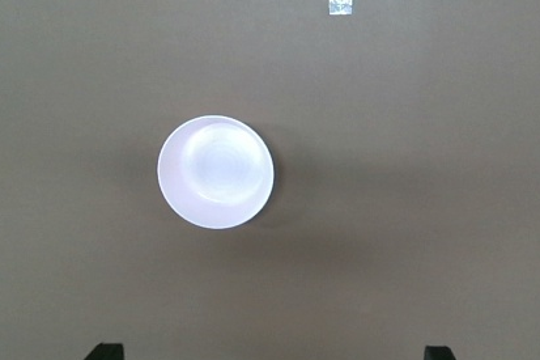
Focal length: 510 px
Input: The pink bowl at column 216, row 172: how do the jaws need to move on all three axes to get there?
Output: 3.7 in left / 0.6 in up / 16.1 in forward
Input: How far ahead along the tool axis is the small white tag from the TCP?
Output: Around 15.3 in
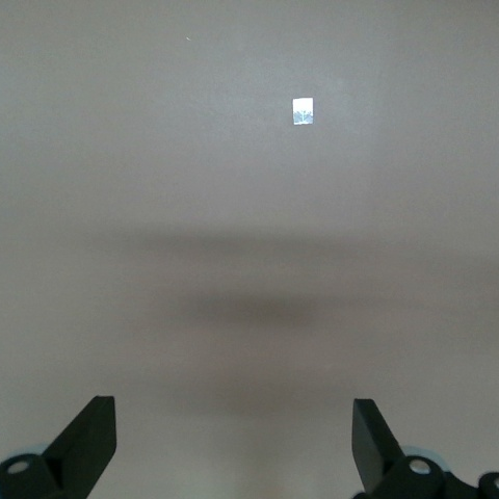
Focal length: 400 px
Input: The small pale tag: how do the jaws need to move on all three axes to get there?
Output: 2.5 in right / 8.2 in up / 14.0 in forward
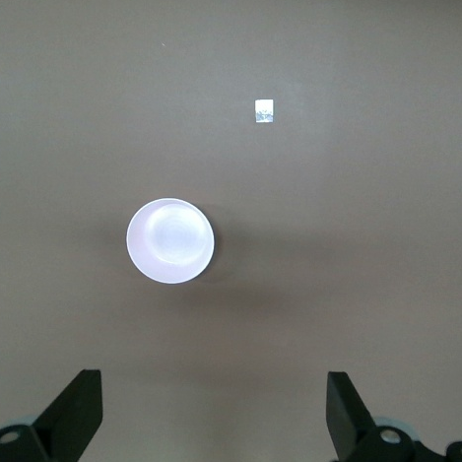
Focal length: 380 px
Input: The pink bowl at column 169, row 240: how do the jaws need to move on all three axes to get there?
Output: 3.8 in left / 0.6 in up / 16.2 in forward
